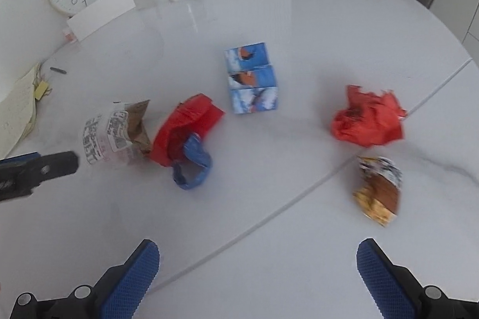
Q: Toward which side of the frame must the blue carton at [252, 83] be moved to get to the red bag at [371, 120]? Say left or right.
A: right
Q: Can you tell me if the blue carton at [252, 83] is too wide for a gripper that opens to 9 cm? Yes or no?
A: no
